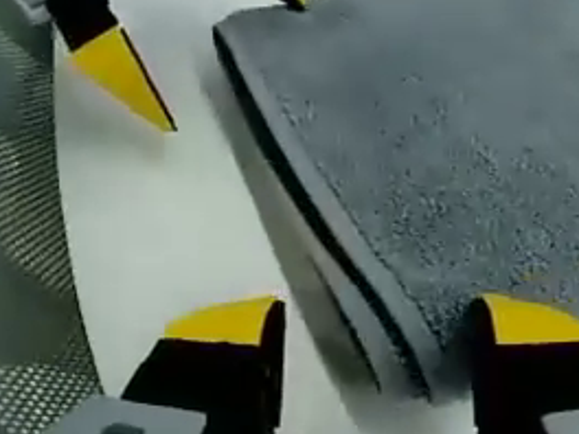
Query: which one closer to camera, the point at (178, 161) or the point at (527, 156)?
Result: the point at (527, 156)
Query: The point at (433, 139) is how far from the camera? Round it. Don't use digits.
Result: fifteen centimetres
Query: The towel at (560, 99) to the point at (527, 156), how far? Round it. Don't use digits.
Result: three centimetres
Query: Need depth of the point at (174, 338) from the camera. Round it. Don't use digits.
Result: nine centimetres
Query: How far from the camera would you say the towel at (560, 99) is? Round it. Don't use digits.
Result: fifteen centimetres
